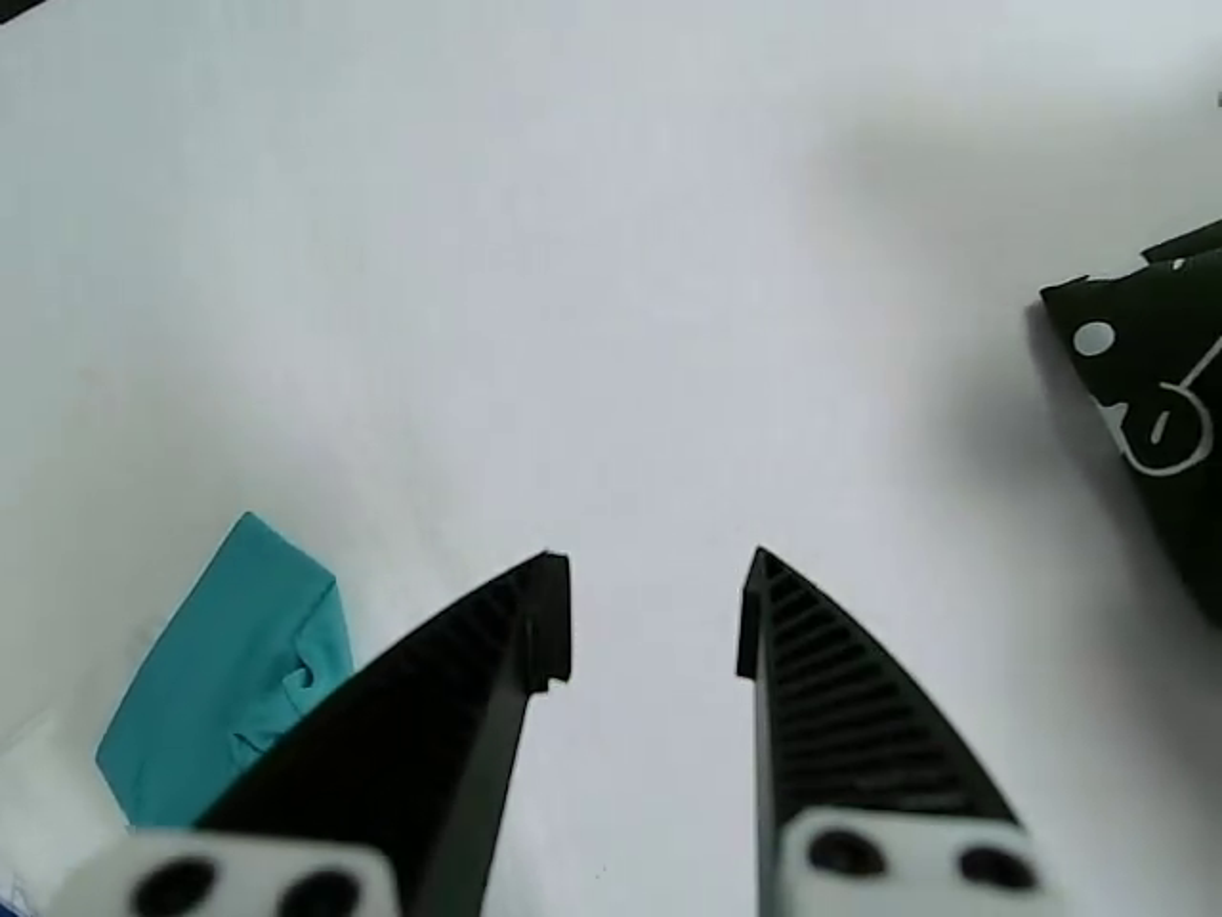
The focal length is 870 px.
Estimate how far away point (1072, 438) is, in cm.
26.8
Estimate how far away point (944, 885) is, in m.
0.07
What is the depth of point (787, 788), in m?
0.09
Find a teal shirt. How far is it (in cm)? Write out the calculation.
Pixel: (220, 669)
Endpoints: (132, 824), (317, 564)
Size in the image = √((317 − 132)² + (824 − 564)²) = 319 px
Real size ≈ 11.9 cm
Distance = focal length × real size ÷ size in the image = 870 × 11.9 ÷ 319 = 32.5 cm
